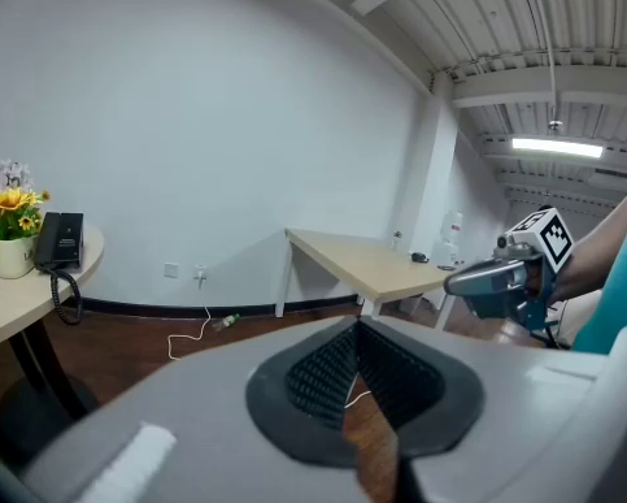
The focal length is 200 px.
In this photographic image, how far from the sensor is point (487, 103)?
117.7 centimetres

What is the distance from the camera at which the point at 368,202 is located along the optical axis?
1.66m

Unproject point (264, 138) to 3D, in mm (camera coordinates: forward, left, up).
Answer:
(1109, 328, 691)

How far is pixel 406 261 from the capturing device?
1133mm

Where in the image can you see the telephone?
(59, 241)

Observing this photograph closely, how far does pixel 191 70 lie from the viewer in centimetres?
76.7

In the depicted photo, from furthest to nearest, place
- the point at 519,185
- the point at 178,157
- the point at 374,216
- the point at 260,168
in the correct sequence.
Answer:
the point at 519,185
the point at 374,216
the point at 260,168
the point at 178,157

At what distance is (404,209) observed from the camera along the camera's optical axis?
1.89 m

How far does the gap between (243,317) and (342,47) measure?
2.19m

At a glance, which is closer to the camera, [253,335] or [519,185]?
[253,335]

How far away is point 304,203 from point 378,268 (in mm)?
748

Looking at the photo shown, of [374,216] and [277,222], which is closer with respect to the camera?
[277,222]

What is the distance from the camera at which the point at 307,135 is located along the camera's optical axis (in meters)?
1.22

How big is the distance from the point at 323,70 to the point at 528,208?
6.07 m

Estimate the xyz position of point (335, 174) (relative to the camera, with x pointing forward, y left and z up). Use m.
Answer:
(1.417, -0.158, 0.582)

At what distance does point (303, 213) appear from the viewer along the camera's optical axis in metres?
1.42

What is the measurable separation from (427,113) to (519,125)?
1662 millimetres

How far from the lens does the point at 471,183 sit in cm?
252.5
